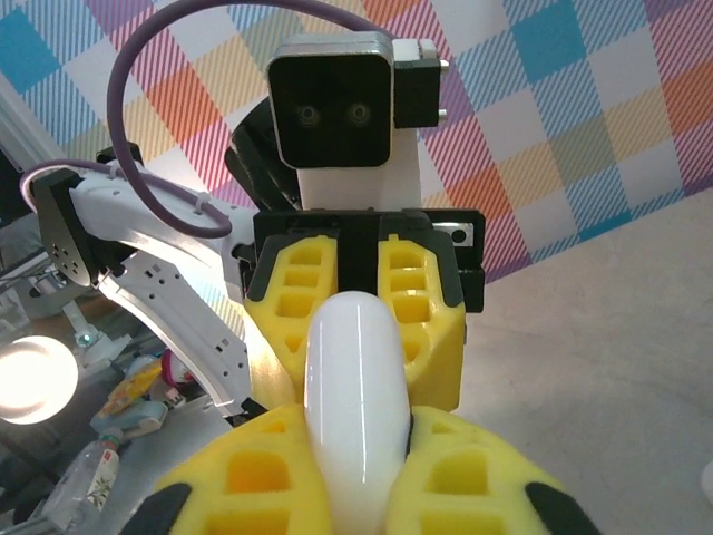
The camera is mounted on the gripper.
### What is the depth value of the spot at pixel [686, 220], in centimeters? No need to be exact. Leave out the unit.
61

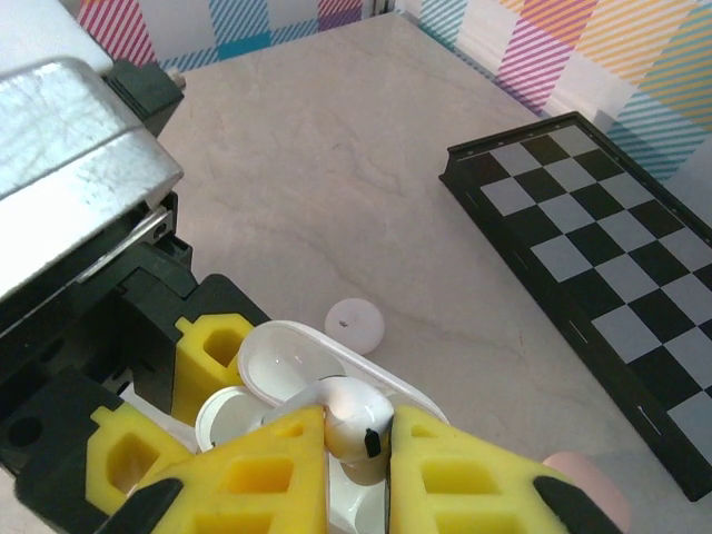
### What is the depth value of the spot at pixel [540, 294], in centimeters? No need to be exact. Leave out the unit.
39

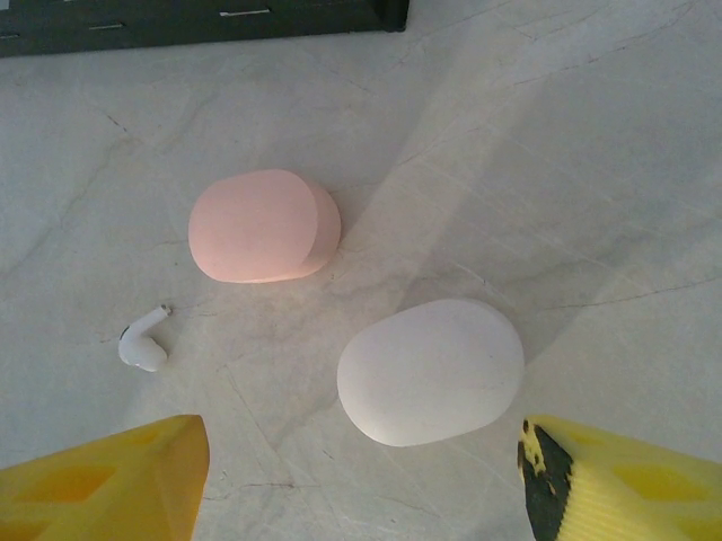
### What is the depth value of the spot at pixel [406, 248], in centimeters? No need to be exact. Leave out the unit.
16

